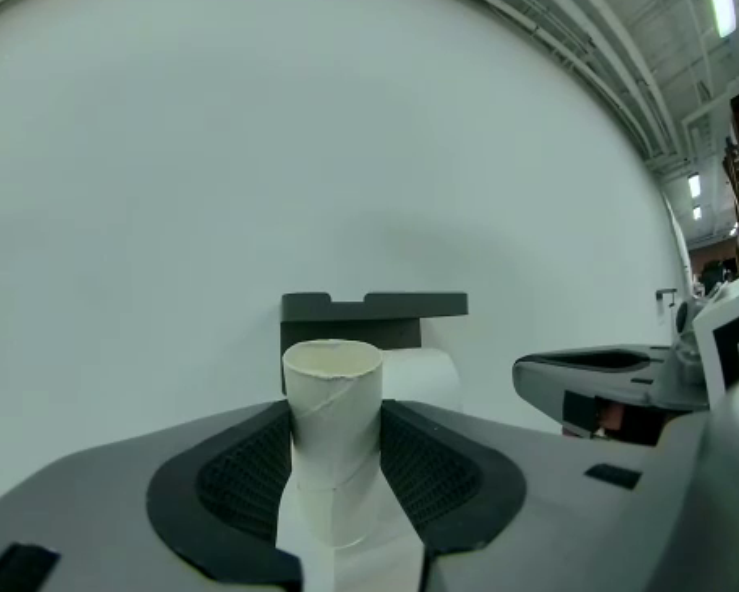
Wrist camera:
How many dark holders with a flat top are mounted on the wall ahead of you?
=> There is one dark holder on the wall.
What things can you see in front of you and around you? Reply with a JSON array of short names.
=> ["cardboard tube", "gripper fingers", "toilet paper roll", "dark wall-mounted holder", "white wall", "second gripper", "ceiling pipes", "ceiling lights"]
What's the camera depth reading for point (367, 300)?
=> It's roughly 7.3 in from the lens.
Estimate depth: point (107, 307).
=> Around 7.0 in.
The point @ (331, 381) is how far from the camera?
=> Somewhere near 3.7 in.
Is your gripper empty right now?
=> No, it is holding something between its fingers.
How far is point (331, 166) from where the picture was taken?
=> The camera is 11.0 in from point (331, 166).
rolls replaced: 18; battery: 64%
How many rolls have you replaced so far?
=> 18 rolls
